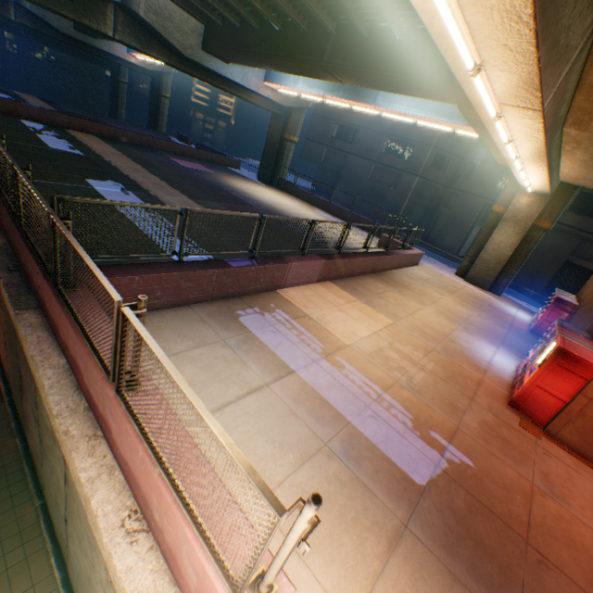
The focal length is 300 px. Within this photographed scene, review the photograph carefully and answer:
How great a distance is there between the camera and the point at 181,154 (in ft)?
94.7

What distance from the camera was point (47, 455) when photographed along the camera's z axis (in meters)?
6.64

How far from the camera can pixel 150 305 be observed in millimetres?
6484

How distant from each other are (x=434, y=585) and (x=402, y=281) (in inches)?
504

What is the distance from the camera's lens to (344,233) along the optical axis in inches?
469

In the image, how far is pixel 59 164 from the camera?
45.7 ft

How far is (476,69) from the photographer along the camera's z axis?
5047 millimetres

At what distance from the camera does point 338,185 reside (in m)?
37.7

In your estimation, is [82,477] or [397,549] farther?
[397,549]

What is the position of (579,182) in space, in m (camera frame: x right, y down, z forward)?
(13.08, -5.29, 13.70)

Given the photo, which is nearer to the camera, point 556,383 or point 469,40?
point 469,40

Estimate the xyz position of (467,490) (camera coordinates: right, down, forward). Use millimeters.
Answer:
(2921, 3317, 5066)

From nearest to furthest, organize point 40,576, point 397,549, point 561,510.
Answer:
1. point 397,549
2. point 561,510
3. point 40,576

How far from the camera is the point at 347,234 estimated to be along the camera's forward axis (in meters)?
11.7

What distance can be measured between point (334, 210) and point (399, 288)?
47.6 feet

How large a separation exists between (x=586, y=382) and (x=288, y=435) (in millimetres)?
7068

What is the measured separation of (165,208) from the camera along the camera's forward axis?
622 centimetres

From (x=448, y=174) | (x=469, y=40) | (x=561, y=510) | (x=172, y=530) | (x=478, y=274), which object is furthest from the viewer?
(x=448, y=174)

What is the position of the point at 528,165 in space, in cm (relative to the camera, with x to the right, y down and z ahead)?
(853, -482, 1089)

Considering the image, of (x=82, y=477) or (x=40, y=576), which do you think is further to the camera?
(x=40, y=576)

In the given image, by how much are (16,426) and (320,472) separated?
10.5 meters

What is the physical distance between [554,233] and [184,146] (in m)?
34.3

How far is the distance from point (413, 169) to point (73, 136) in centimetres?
3016
